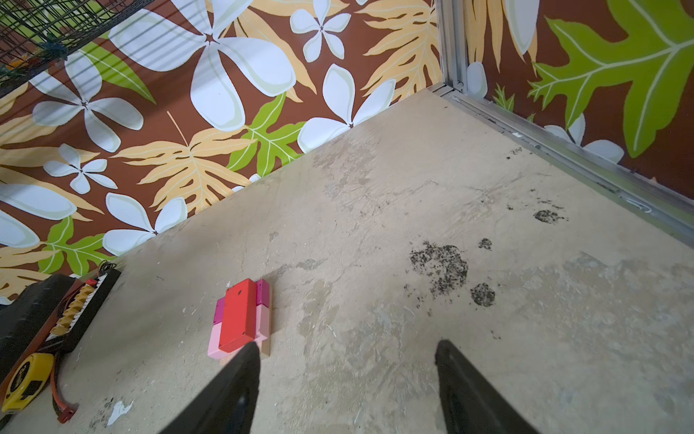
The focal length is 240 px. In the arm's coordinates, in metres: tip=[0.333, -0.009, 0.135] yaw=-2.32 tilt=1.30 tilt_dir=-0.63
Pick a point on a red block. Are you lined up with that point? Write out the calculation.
Red block: pixel (237, 333)
Spot straight below the gripper: (412, 415)
Error right in the image ≈ -0.138 m
Error up in the image ≈ 0.059 m
Image right, in the arm's axes = (cos(yaw), sin(yaw)) = (cos(-2.32), sin(-2.32)) = (-0.681, -0.732)
Image up, in the arm's axes = (-sin(yaw), cos(yaw)) = (0.732, -0.681)
Move = error right × image right + error up × image up = -0.138 × (-0.681, -0.732) + 0.059 × (0.732, -0.681) = (0.137, 0.061) m
Goal = tip + move = (0.333, -0.009) + (0.137, 0.061) = (0.470, 0.052) m
Distance to move = √(0.137² + 0.061²) = 0.150 m
Lined up (within 0.02 m)? 0.150 ≥ 0.02, so no
